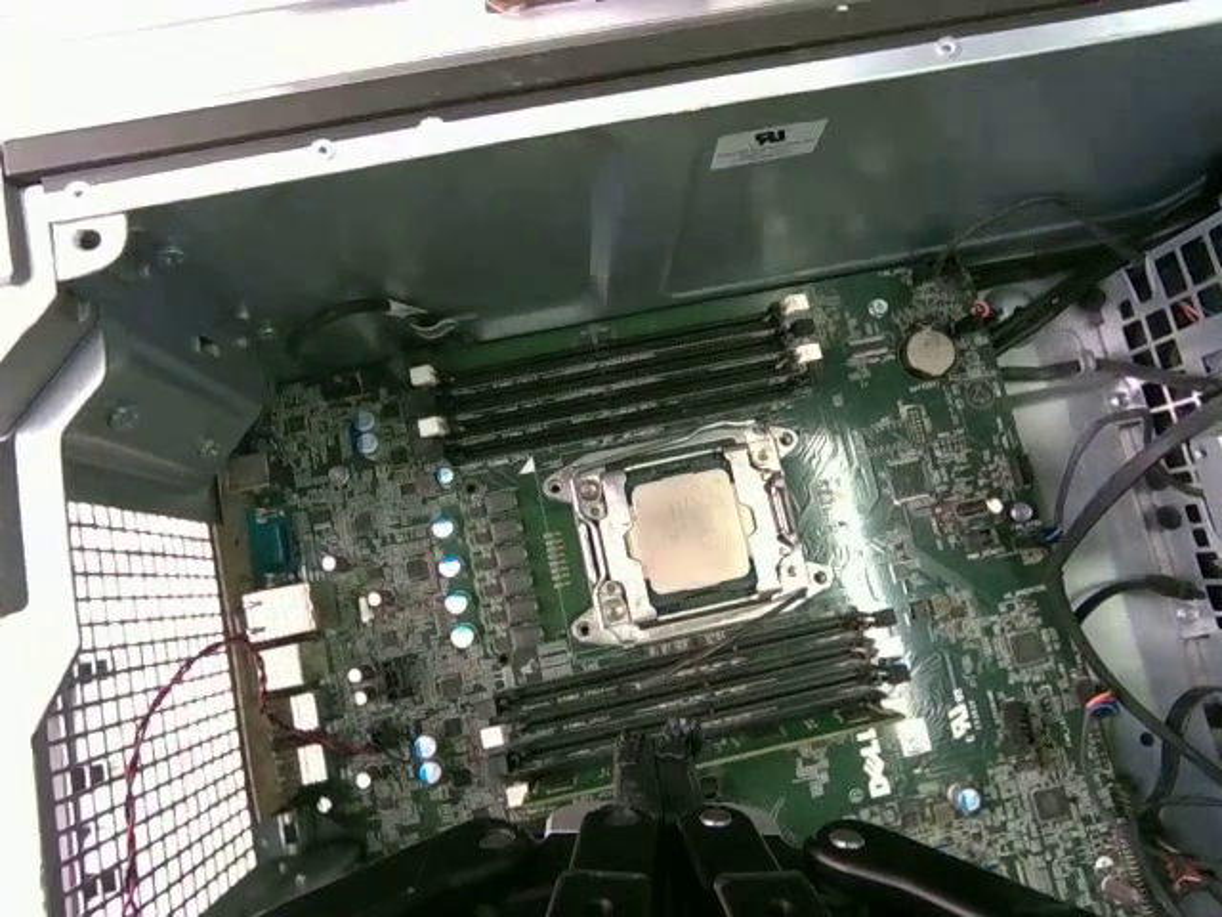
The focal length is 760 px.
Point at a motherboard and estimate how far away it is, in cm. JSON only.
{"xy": [745, 516], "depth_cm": 29.4}
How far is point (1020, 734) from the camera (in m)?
0.290
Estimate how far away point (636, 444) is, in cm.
30.1
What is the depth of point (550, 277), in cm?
26.4
